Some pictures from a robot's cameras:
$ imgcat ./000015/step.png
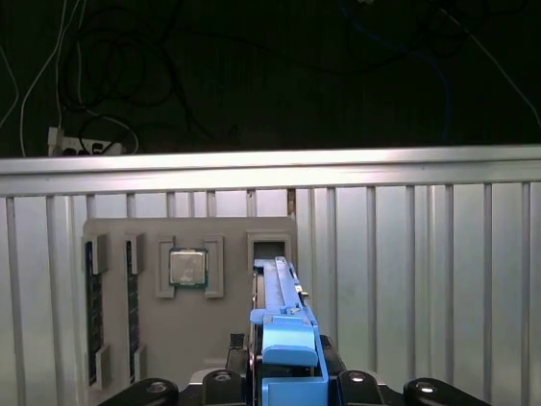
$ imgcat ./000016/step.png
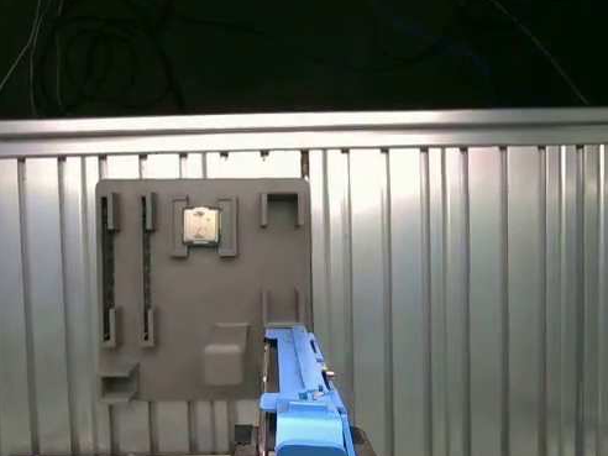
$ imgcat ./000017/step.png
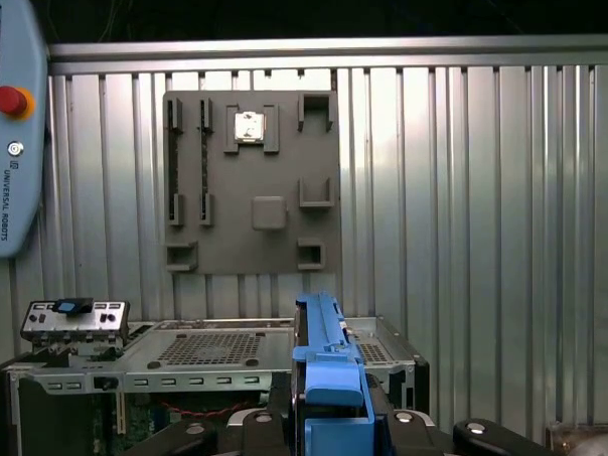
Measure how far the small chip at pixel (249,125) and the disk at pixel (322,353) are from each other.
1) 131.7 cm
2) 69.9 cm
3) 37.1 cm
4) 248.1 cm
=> 3) 37.1 cm
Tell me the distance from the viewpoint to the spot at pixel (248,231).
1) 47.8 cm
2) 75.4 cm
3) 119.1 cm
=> 1) 47.8 cm
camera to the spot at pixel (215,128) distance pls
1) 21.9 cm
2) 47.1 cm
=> 2) 47.1 cm
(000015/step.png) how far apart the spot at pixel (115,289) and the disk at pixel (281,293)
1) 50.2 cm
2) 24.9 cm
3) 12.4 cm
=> 2) 24.9 cm
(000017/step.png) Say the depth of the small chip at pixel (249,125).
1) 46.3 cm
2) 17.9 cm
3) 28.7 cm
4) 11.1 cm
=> 1) 46.3 cm
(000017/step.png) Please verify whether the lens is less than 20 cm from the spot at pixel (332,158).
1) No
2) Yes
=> 1) No
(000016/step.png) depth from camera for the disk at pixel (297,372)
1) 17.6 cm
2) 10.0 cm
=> 1) 17.6 cm
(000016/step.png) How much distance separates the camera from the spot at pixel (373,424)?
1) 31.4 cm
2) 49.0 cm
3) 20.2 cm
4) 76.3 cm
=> 2) 49.0 cm
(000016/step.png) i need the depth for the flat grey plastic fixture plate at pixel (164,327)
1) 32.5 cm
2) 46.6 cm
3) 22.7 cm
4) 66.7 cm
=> 2) 46.6 cm
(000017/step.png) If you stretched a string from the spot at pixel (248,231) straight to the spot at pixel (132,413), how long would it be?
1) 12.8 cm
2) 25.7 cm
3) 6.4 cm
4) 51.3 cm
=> 2) 25.7 cm
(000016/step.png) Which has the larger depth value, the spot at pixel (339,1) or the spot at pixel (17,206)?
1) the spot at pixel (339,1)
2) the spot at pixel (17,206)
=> 1) the spot at pixel (339,1)
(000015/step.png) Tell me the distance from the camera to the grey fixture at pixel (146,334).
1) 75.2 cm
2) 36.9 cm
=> 2) 36.9 cm
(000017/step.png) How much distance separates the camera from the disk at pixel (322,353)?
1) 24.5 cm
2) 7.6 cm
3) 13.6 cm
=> 3) 13.6 cm
